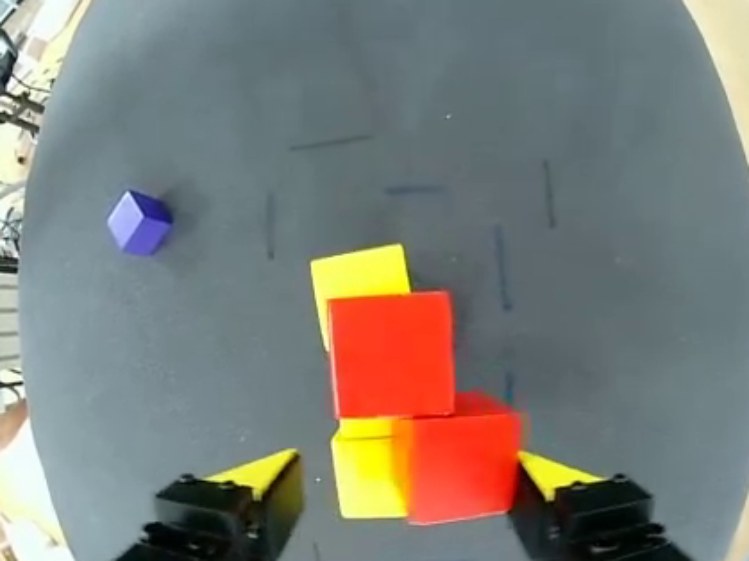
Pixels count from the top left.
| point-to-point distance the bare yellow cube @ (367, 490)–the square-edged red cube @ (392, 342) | 6.2 cm |
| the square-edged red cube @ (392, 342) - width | 2.9 cm |
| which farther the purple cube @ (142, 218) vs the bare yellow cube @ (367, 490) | The purple cube |
